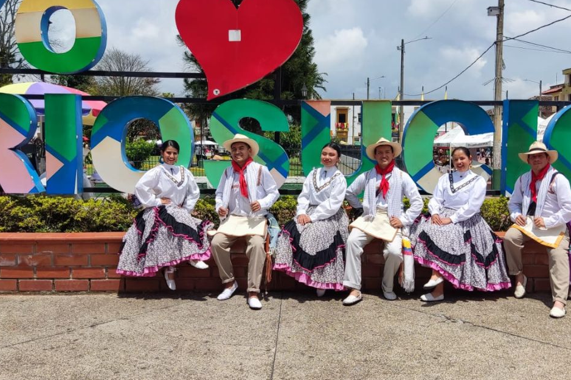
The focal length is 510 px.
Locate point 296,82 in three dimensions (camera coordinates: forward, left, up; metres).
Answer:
(22.27, -0.49, 4.75)

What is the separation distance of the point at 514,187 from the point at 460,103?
3.71 ft

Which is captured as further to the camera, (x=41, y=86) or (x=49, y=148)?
(x=41, y=86)

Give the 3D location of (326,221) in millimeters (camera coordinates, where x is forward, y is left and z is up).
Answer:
(4932, -398, -307)

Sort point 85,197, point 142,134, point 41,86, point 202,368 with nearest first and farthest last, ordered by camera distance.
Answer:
point 202,368, point 85,197, point 41,86, point 142,134

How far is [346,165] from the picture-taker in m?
8.14

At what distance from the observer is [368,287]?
16.9 feet

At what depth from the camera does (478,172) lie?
5.55 m

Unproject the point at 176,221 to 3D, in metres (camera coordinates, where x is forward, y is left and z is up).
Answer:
(4.92, 1.03, -0.29)

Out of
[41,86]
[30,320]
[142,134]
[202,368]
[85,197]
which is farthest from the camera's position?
[142,134]

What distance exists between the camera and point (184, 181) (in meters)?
5.17

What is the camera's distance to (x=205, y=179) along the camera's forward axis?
8.38 meters

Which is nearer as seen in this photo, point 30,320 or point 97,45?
point 30,320

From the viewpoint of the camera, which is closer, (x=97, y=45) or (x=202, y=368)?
(x=202, y=368)

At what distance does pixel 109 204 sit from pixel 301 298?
2323mm

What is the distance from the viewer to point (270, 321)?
171 inches

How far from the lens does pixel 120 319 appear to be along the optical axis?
4429mm

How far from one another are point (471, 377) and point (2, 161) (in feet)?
17.0

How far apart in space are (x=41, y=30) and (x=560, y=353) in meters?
6.09

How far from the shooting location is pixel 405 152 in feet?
18.8

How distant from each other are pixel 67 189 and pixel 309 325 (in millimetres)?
3252

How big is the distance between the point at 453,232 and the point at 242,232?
1.98 m

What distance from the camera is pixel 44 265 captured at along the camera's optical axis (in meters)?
5.13
